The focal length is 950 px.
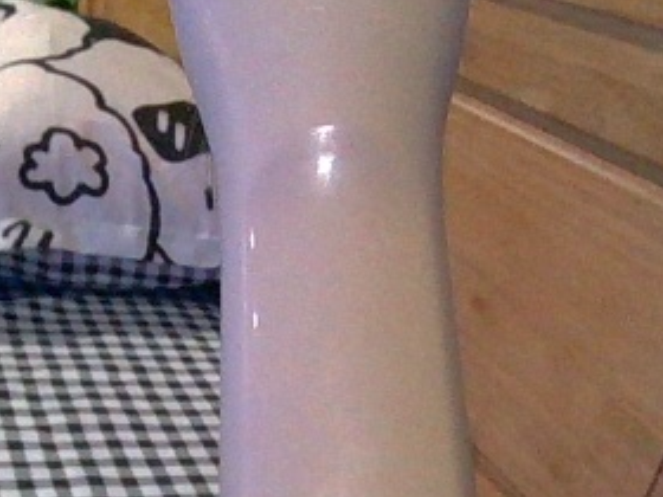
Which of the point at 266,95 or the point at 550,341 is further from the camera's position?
the point at 550,341

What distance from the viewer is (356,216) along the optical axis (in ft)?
0.30

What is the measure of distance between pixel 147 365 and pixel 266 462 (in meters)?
0.67

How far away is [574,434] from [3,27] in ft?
2.28

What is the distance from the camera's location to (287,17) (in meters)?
0.10

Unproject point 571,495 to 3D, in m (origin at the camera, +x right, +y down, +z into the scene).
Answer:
(0.136, 0.141, 0.534)

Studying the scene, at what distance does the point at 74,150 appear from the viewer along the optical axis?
79.5cm

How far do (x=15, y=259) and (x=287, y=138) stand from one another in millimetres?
751

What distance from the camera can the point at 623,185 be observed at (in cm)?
53.6

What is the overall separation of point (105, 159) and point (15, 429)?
0.28 metres

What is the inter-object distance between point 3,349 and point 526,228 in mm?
392

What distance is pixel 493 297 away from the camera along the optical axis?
626 mm

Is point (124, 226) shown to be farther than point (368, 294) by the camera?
Yes

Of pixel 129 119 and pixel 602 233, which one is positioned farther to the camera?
pixel 129 119

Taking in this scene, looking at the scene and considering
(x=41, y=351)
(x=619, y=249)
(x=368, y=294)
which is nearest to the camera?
(x=368, y=294)

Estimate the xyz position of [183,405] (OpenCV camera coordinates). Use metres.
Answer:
(-0.109, 0.116, 0.681)

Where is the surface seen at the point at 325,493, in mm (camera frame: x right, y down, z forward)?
(0, 20, 77)

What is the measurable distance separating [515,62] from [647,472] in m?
0.28

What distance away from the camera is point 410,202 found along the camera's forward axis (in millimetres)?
96

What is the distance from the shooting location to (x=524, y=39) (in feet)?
2.07

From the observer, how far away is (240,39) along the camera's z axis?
0.347 ft

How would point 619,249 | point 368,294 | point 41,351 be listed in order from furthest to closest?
1. point 41,351
2. point 619,249
3. point 368,294

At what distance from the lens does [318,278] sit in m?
0.09
